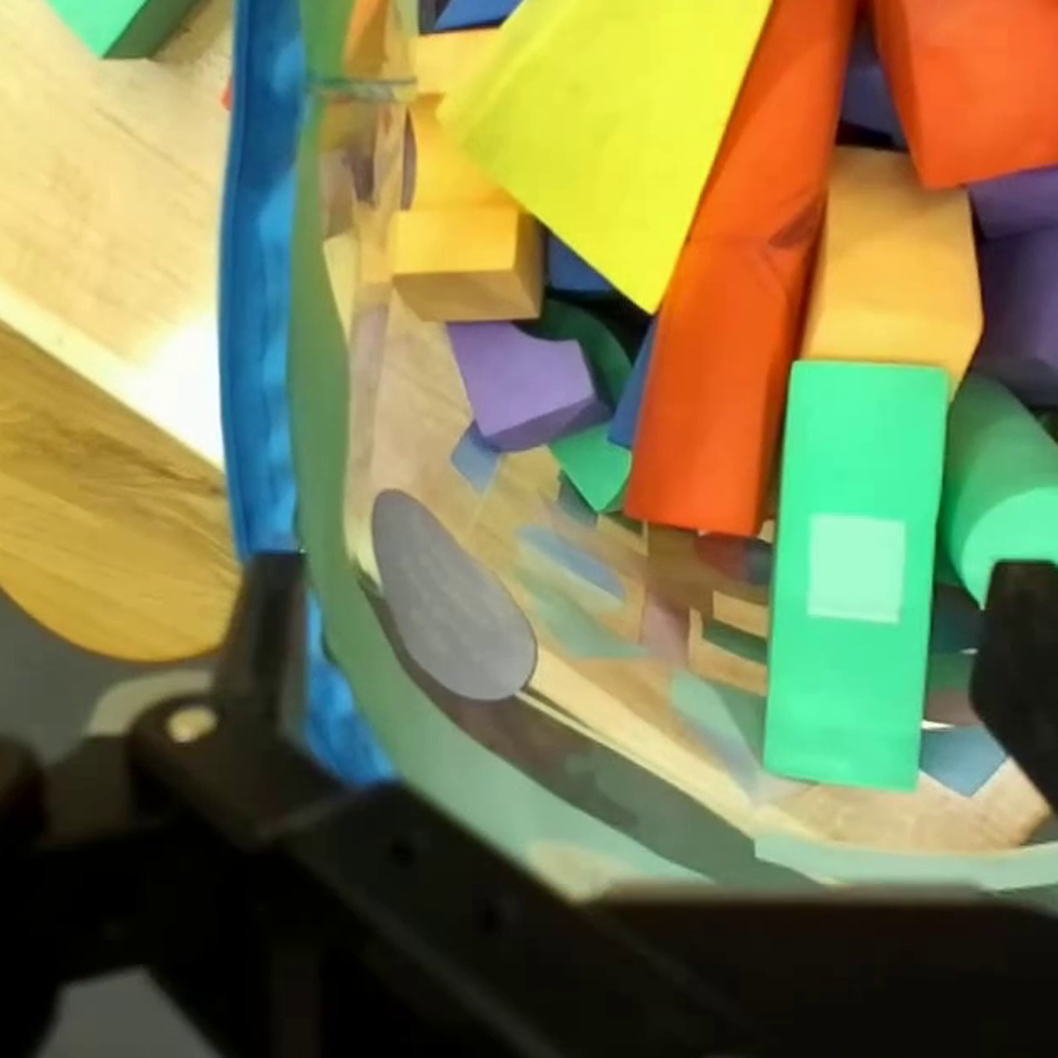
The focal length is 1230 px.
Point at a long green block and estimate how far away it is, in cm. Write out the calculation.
Location: (852, 570)
Opposite edges: (837, 782), (870, 364)
Span in the image = sqrt((870 - 837)**2 + (782 - 364)**2) = 419 px
Actual span ~ 10.4 cm
Distance from the camera = focal length * actual span / span in the image = 1230 * 10.4 / 419 = 30.5 cm
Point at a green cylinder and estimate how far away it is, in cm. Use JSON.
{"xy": [1032, 503], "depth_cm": 29.0}
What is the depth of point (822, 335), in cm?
30.1
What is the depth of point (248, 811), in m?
0.10
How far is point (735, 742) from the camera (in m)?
0.32
